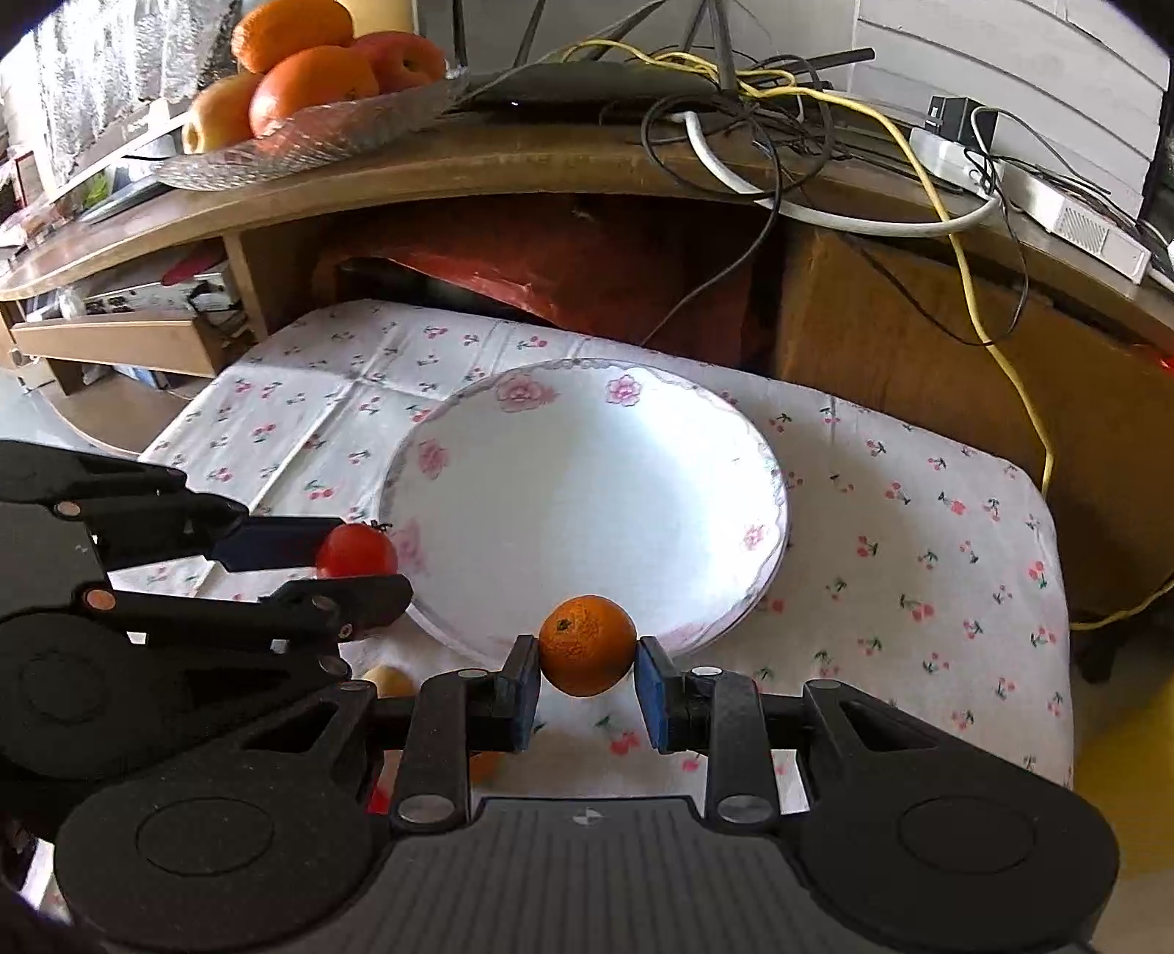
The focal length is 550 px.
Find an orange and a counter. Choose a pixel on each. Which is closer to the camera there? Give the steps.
Orange: at (587, 644), depth ~ 14.0 cm
Counter: at (916, 558), depth ~ 24.2 cm
Compare the depths: 14.0 < 24.2
Answer: orange
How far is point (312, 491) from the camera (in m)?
0.277
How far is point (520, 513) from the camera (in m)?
0.261
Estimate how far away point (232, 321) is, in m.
0.362
